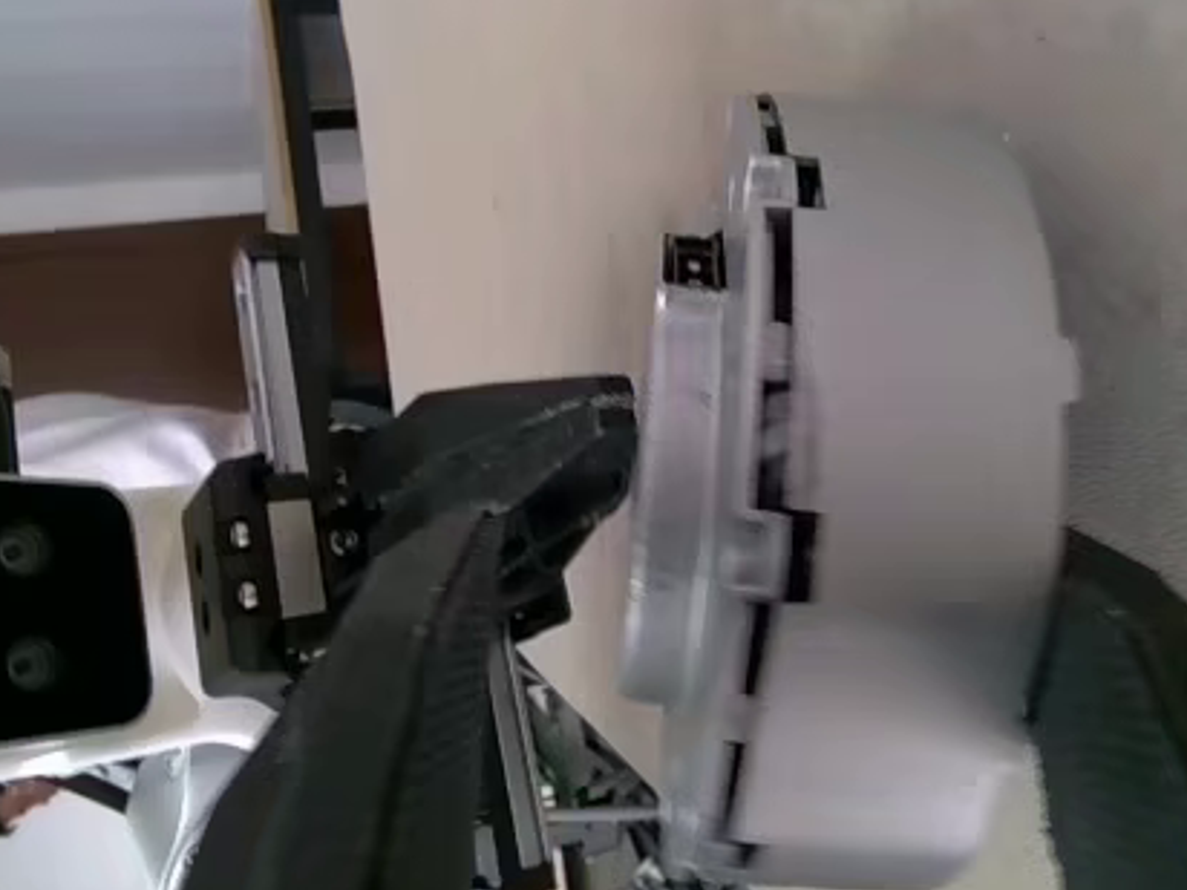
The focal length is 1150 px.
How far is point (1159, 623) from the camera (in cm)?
7.7
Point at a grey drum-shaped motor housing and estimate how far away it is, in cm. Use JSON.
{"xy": [897, 488], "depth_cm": 8.6}
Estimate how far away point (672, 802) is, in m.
0.10
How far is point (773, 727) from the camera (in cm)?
9.0
